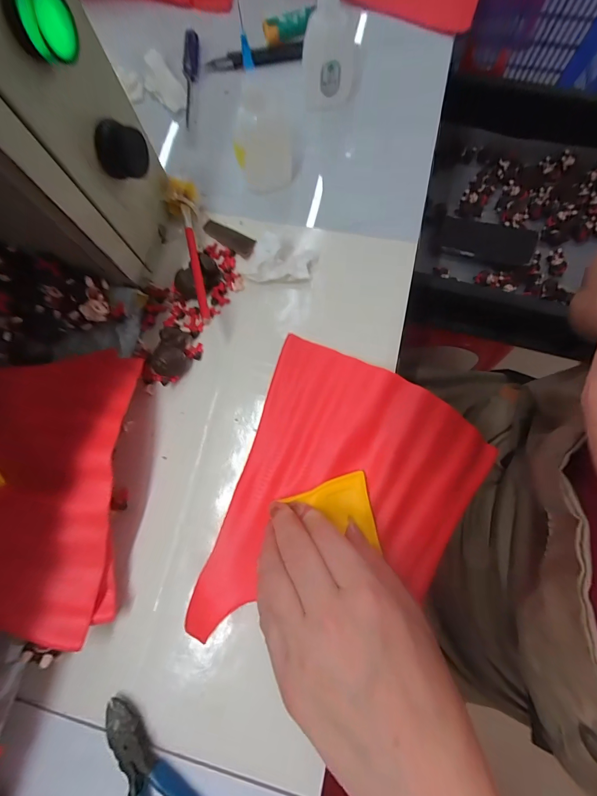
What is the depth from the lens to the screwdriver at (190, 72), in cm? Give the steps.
Opposite edges: (189, 28), (188, 128)
Actual size parallel to the image plane: about 9.7 cm
Size in the image = sqrt((189 - 188)^2 + (128 - 28)^2) = 100 px
Focal length: about 330 px
Depth = focal length * actual size / size in the image = 330 * 9.7 / 100 = 32.0 cm
